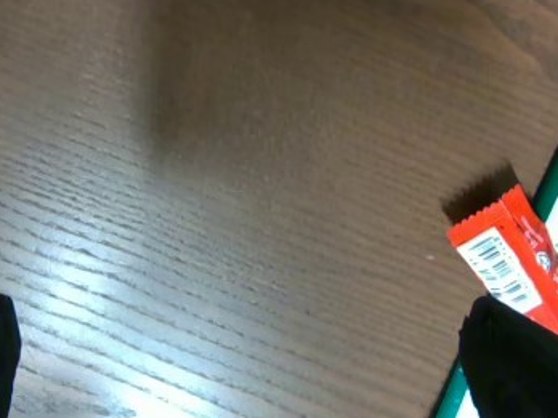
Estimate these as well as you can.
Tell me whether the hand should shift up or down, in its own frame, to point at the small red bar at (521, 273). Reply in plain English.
To aim directly at the small red bar at (521, 273), the end effector must shift, in its own frame, down.
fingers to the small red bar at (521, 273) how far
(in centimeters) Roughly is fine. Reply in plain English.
The separation between the fingertips and the small red bar at (521, 273) measures 14 centimeters.
